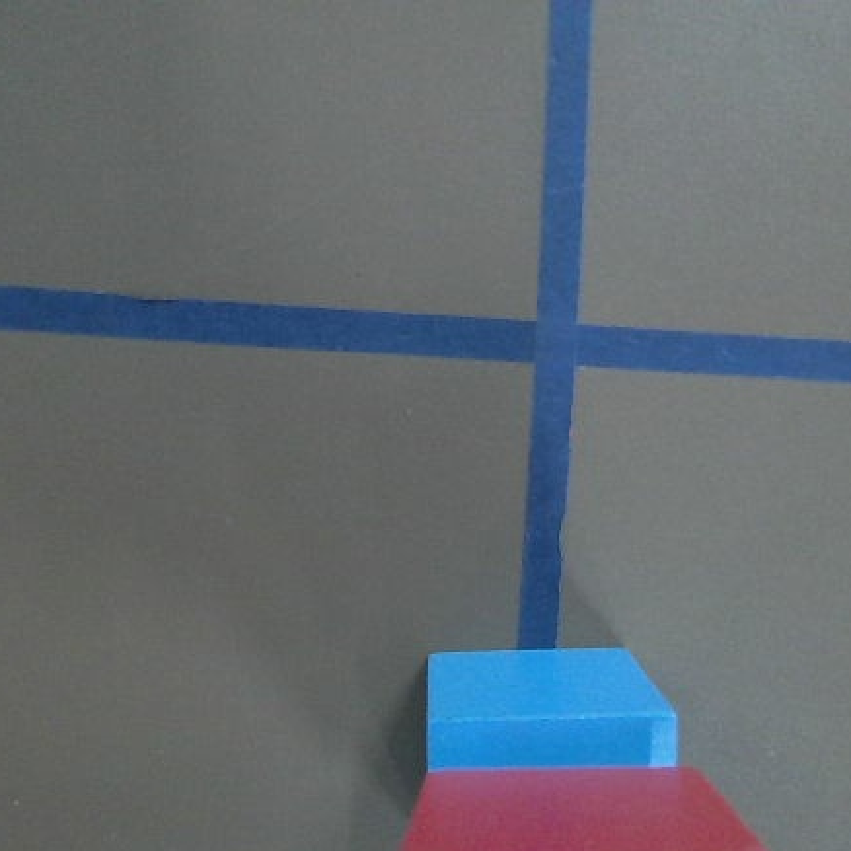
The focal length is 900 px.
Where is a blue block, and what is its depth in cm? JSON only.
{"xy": [520, 709], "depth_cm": 17.8}
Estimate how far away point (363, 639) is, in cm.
21.7
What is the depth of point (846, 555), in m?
0.22
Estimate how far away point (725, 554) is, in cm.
22.2
